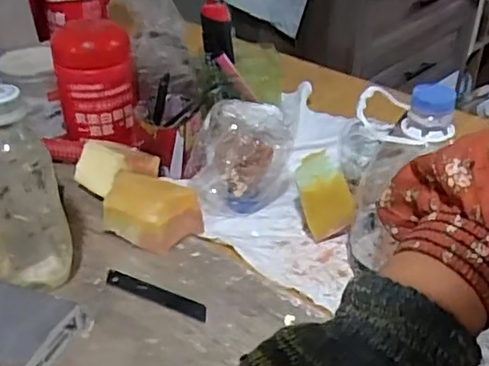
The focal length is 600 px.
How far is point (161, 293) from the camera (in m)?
0.494
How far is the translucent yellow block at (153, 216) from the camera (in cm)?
55.6
